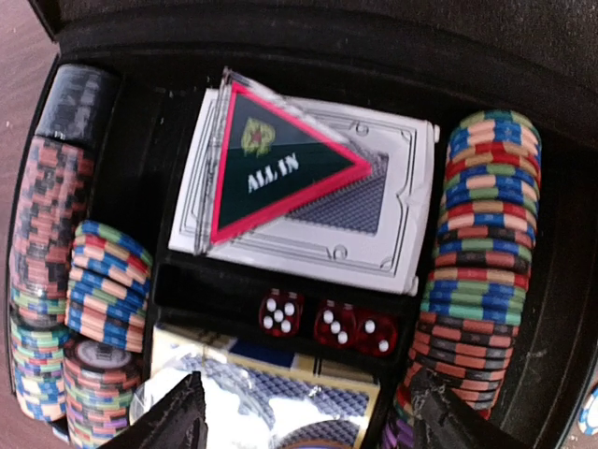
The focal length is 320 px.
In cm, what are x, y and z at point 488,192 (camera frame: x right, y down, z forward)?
(6.0, -1.0, 9.1)

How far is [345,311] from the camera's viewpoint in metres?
0.114

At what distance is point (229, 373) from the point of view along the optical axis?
0.107 metres

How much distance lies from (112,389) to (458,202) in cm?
15.1

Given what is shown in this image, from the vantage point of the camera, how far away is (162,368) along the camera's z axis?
4.38 inches

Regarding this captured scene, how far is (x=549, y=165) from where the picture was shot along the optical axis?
0.388 ft

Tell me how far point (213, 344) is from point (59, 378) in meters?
0.090

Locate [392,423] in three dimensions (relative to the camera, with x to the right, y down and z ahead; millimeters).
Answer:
(33, 75, 99)

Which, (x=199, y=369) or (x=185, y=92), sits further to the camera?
(x=185, y=92)

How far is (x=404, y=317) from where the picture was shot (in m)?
0.109

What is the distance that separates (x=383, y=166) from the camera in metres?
0.103

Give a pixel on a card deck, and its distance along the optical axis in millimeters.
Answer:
[383, 243], 103 millimeters

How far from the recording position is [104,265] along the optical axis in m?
0.104

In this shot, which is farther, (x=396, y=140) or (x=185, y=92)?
(x=185, y=92)

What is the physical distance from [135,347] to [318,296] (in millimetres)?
79

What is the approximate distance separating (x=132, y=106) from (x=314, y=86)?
88 mm

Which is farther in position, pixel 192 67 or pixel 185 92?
pixel 185 92

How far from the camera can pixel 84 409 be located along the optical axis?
0.313 ft
